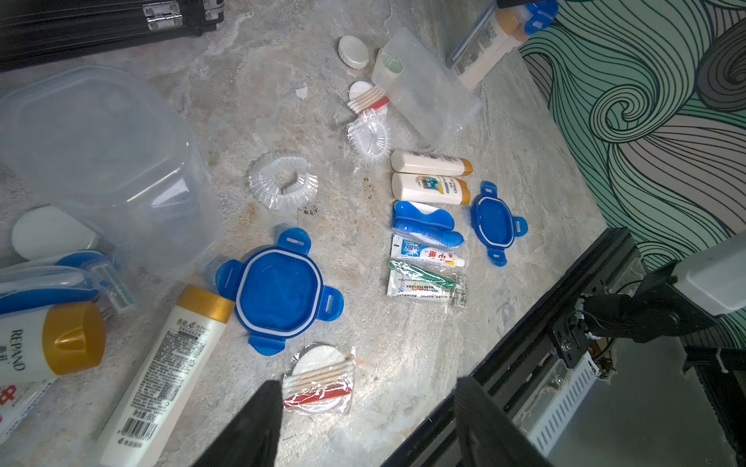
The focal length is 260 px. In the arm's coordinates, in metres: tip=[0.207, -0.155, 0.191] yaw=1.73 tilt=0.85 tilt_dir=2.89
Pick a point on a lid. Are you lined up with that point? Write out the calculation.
Lid: at (74, 334)
Spot straight below the gripper: (290, 346)
Gap right in the picture ≈ -0.140 m
Gap up in the picture ≈ 0.015 m
Picture right, in the arm's axes = (cos(yaw), sin(yaw)) = (cos(1.73), sin(1.73)) = (-0.159, 0.987)
Picture up, in the arm's axes = (-sin(yaw), cos(yaw)) = (-0.987, -0.159)
Move = gap right × picture right + gap up × picture up = -0.140 × (-0.159, 0.987) + 0.015 × (-0.987, -0.159) = (0.007, -0.141) m
New position = tip + move = (0.207, -0.155) + (0.007, -0.141) = (0.214, -0.296) m
Length of the move = √(0.007² + (-0.141)²) = 0.141 m
Lined up (within 0.02 m)? 0.141 ≥ 0.02, so no
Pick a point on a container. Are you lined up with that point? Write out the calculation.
Container: at (99, 144)
Spot straight below the gripper: (290, 346)
Gap right in the picture ≈ -0.112 m
Gap up in the picture ≈ 0.094 m
Picture right, in the arm's axes = (cos(yaw), sin(yaw)) = (cos(1.73), sin(1.73)) = (-0.159, 0.987)
Picture up, in the arm's axes = (-sin(yaw), cos(yaw)) = (-0.987, -0.159)
Move = gap right × picture right + gap up × picture up = -0.112 × (-0.159, 0.987) + 0.094 × (-0.987, -0.159) = (-0.075, -0.125) m
New position = tip + move = (0.207, -0.155) + (-0.075, -0.125) = (0.132, -0.280) m
Length of the move = √((-0.075)² + (-0.125)²) = 0.146 m
Lined up (within 0.02 m)? 0.146 ≥ 0.02, so no
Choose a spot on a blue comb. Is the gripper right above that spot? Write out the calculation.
Blue comb: at (420, 213)
Spot straight below the gripper: (290, 346)
Gap right in the picture ≈ 0.159 m
Gap up in the picture ≈ 0.154 m
Picture right, in the arm's axes = (cos(yaw), sin(yaw)) = (cos(1.73), sin(1.73)) = (-0.159, 0.987)
Picture up, in the arm's axes = (-sin(yaw), cos(yaw)) = (-0.987, -0.159)
Move = gap right × picture right + gap up × picture up = 0.159 × (-0.159, 0.987) + 0.154 × (-0.987, -0.159) = (-0.177, 0.132) m
New position = tip + move = (0.207, -0.155) + (-0.177, 0.132) = (0.030, -0.023) m
Length of the move = √((-0.177)² + 0.132²) = 0.221 m
Lined up (within 0.02 m)? 0.221 ≥ 0.02, so no
